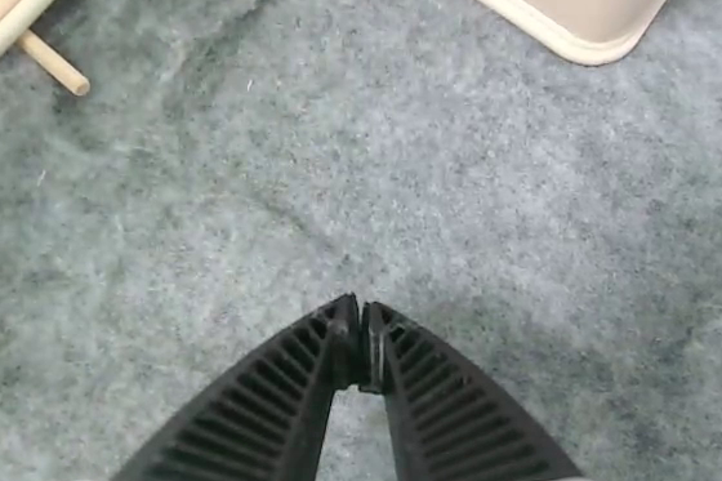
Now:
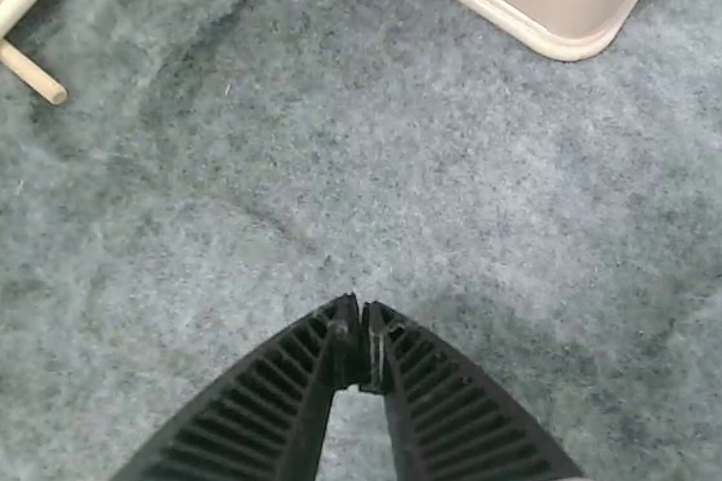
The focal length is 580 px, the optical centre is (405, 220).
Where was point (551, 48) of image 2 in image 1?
[573, 51]
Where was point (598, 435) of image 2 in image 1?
[614, 441]
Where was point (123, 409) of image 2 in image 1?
[139, 401]
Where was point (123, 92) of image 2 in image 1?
[145, 85]
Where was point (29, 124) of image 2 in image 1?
[52, 114]
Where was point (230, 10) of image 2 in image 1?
[253, 6]
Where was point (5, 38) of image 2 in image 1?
[30, 28]
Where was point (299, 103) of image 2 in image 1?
[321, 101]
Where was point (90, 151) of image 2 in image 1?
[112, 143]
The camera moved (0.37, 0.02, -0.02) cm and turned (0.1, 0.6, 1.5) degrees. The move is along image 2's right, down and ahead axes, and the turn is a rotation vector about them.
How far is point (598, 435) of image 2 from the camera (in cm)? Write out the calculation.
In image 1: (614, 441)
Lens distortion: small
With the camera's turn undone = (614, 441) rotated by (-0.1, -0.6, -1.5) degrees = (613, 436)
Disparity in x = 613 - 598 = 15 px
Pixels from centre = 613 - 405 = 208 px
Depth = (focal length * move right - pixels from centre * move ahead) / disparity = (580 * 0.37 - 208 * (-0.02)) / 15 = (214.6 - (-4.16)) / 15 = 218.76 / 15 = 14.6 cm
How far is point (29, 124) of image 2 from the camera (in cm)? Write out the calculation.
In image 1: (52, 114)
Lens distortion: small
With the camera's turn undone = (52, 114) rotated by (-0.1, -0.6, -1.5) degrees = (41, 124)
Disparity in x = 41 - 29 = 12 px
Pixels from centre = 41 - 405 = -364 px
Depth = (focal length * move right - pixels from centre * move ahead) / disparity = (580 * 0.37 - (-364) * (-0.02)) / 12 = (214.6 - 7.28) / 12 = 207.32 / 12 = 17.3 cm
